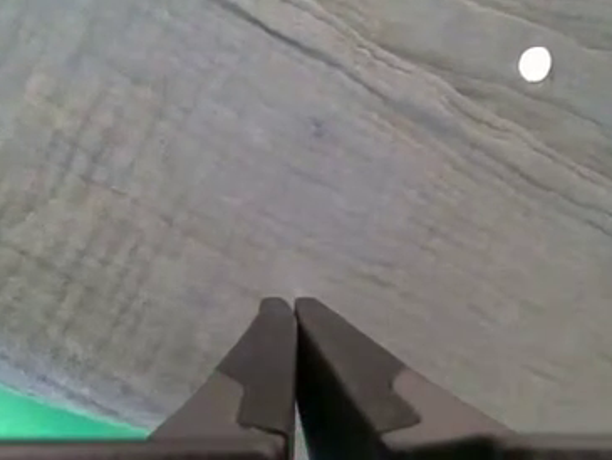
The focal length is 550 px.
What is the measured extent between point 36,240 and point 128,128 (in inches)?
1.62

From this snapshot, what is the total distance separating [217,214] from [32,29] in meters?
0.072

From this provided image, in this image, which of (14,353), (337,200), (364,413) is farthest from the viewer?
(337,200)

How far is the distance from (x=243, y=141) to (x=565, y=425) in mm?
147

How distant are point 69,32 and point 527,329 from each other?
17.7 centimetres

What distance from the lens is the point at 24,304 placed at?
13.2cm

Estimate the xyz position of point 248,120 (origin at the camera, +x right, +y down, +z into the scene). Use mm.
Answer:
(-18, -34, 169)

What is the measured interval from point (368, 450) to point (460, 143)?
0.152 metres

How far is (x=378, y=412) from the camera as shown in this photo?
0.064 metres

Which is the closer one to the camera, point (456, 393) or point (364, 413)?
point (364, 413)

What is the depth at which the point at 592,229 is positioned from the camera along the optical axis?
213 mm

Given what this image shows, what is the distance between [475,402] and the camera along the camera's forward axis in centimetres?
18.6

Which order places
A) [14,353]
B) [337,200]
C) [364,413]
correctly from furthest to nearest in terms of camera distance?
[337,200]
[14,353]
[364,413]

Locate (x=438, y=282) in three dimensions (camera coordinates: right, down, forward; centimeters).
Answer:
(4.4, 1.8, 18.9)

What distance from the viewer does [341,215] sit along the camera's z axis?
17.9 centimetres

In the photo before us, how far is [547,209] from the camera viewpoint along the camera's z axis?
207mm

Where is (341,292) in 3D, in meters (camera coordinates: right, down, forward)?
(0.011, 0.020, 0.175)

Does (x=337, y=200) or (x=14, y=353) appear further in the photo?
(x=337, y=200)

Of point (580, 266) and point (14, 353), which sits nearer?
point (14, 353)

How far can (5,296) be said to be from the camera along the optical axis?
0.430ft

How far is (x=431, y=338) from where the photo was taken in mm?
185

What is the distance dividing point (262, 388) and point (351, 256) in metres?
0.113

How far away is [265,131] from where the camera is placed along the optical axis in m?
0.171
